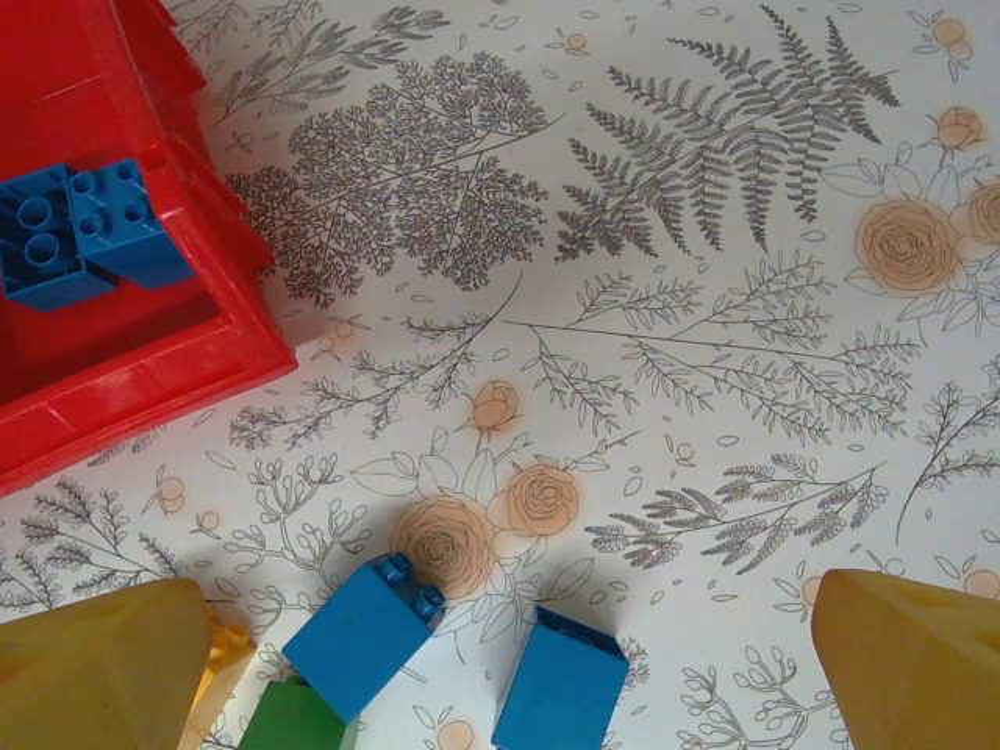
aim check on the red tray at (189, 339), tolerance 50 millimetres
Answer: No
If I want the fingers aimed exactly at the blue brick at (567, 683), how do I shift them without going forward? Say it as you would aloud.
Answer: Right by nineteen millimetres, down by ninety-three millimetres
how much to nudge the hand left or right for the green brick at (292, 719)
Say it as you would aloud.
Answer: Left by seventy millimetres
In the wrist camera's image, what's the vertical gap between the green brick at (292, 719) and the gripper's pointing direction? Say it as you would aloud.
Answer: Down by one hundred fifteen millimetres
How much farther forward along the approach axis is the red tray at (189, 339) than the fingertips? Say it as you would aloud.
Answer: One hundred sixteen millimetres
